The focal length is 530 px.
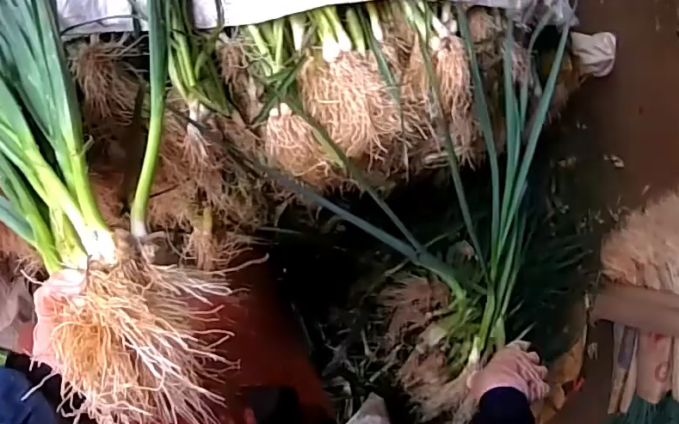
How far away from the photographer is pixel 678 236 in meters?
1.514

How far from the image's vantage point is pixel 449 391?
0.678 meters

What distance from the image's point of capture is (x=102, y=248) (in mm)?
352

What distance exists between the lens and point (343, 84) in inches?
21.30

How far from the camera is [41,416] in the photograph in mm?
309

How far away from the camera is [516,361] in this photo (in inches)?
22.68

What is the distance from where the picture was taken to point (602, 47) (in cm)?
142.8

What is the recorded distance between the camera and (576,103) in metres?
1.651

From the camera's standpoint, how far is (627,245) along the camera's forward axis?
172.2 centimetres
